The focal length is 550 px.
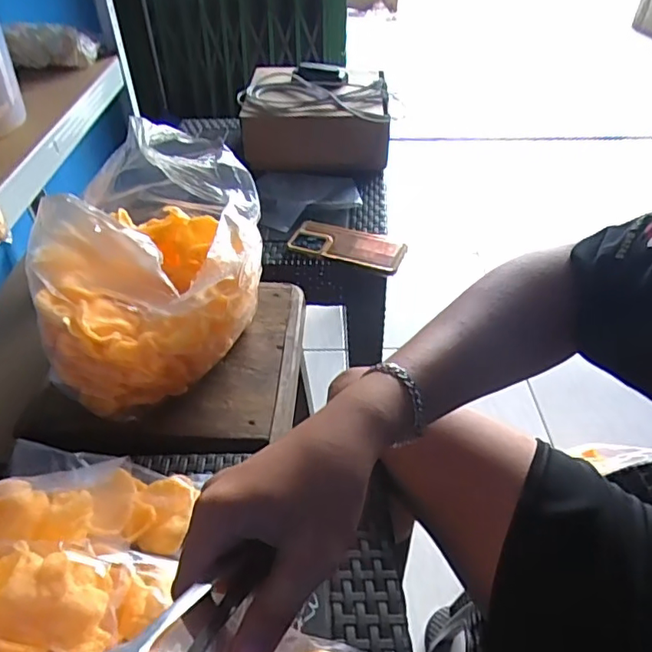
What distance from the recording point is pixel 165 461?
55.4 centimetres

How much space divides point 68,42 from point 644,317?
97.3 cm

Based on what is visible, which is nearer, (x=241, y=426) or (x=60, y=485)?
(x=60, y=485)

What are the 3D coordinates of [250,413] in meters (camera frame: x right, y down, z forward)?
(-0.080, 0.094, 0.591)

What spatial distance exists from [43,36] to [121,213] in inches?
19.99

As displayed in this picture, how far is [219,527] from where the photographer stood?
0.260 m

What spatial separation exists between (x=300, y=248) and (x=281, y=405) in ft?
0.930

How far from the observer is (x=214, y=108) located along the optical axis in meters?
2.138

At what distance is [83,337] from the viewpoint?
527mm

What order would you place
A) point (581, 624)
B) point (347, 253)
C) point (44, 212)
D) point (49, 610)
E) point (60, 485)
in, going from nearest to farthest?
point (49, 610), point (581, 624), point (60, 485), point (44, 212), point (347, 253)

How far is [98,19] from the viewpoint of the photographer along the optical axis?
99.7 cm

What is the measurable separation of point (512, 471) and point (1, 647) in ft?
1.313

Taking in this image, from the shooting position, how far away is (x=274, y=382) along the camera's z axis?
24.73 inches

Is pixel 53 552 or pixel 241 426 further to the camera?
pixel 241 426

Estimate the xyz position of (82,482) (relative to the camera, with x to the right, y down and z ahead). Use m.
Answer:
(-0.207, 0.133, 0.471)

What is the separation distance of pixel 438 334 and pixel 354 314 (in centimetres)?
51.3

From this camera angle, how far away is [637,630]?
398mm

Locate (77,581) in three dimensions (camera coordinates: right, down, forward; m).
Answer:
(-0.173, 0.177, 0.386)

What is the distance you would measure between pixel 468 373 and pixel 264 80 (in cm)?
83.2

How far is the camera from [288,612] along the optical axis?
25.7 cm

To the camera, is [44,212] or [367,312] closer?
[44,212]

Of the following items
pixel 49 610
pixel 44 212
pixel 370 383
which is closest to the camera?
pixel 370 383

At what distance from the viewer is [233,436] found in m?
0.573
